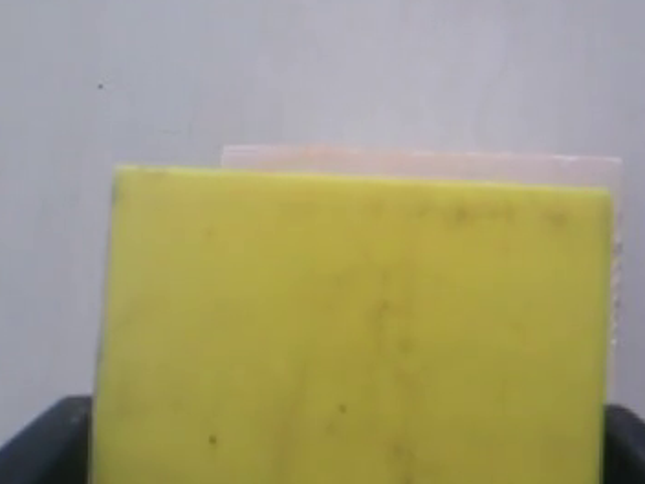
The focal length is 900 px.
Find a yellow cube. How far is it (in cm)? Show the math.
Position in the image: (343, 470)
Endpoints: (93, 426), (598, 450)
Span in the image = sqrt((598 - 93)**2 + (450 - 426)**2) = 506 px
Real span ~ 5.4 cm
Distance = focal length * real span / span in the image = 900 * 5.4 / 506 = 9.6 cm
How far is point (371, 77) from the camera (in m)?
0.261
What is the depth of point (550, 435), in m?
0.095
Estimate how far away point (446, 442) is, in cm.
9.6
